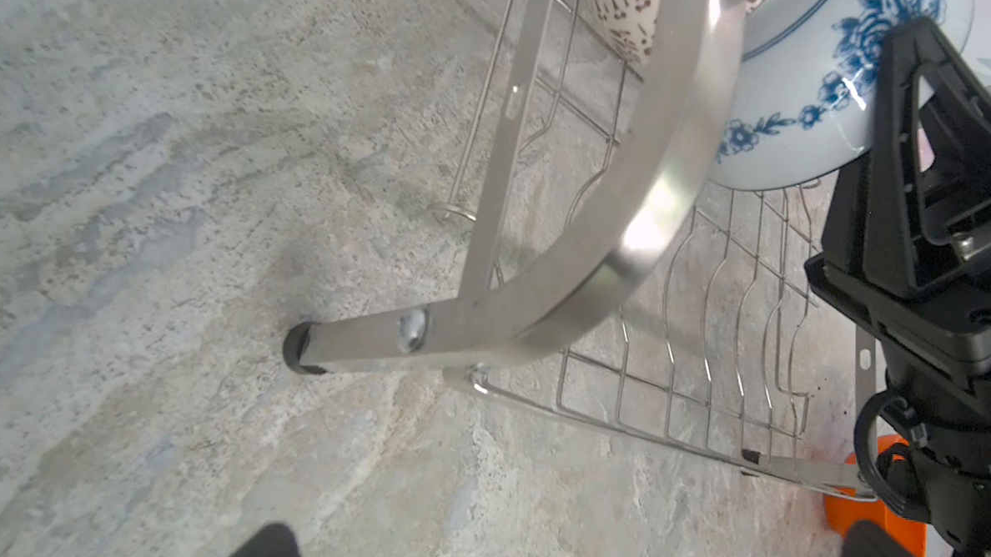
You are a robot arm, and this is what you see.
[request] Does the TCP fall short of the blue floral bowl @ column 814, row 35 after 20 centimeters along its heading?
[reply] No.
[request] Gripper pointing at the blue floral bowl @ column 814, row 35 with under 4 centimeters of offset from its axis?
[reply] No.
